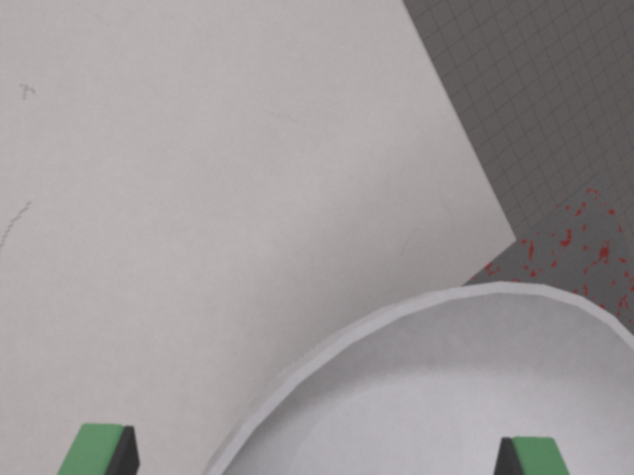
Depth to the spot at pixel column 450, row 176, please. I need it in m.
about 0.208 m
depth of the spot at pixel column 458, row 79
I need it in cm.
about 113.7 cm
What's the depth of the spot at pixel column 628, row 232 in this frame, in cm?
about 140.2 cm
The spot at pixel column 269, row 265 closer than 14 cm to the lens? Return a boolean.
false
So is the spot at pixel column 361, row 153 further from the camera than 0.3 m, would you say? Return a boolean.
false
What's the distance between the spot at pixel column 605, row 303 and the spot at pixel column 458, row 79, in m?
about 0.960 m
